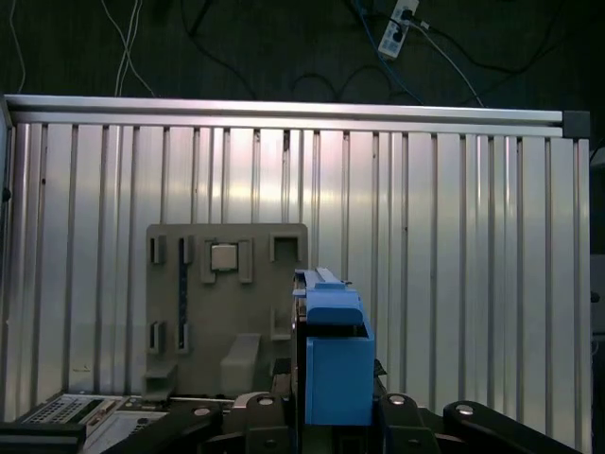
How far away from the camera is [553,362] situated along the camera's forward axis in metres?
0.500

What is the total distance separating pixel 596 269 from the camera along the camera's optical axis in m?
0.992

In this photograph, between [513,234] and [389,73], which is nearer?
[513,234]

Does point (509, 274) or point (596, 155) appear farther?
point (596, 155)

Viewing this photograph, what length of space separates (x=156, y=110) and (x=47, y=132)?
148 millimetres

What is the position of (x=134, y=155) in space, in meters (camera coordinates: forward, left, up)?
(0.495, 0.220, 0.100)

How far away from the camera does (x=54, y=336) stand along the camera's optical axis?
481 mm

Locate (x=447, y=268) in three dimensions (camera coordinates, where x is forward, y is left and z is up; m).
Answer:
(0.502, -0.197, -0.049)

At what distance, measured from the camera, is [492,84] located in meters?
1.384

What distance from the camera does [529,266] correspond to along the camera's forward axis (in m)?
0.505

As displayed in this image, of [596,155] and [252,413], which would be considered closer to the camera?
[252,413]

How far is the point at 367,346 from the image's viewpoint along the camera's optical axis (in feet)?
0.371

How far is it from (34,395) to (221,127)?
16.70 inches

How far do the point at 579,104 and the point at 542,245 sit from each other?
1.244 metres

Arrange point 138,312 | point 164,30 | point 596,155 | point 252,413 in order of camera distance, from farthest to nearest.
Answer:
point 164,30
point 596,155
point 138,312
point 252,413

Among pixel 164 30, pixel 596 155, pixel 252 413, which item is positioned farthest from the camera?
pixel 164 30

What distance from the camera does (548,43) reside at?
1.401 metres

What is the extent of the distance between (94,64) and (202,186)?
3.835ft

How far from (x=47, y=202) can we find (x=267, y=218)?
290 millimetres

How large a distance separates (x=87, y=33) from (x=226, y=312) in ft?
4.470

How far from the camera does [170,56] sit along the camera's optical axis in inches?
52.41

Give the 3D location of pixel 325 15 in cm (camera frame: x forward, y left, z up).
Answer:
(135.0, -9.2, 78.2)

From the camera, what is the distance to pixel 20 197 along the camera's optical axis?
485 millimetres
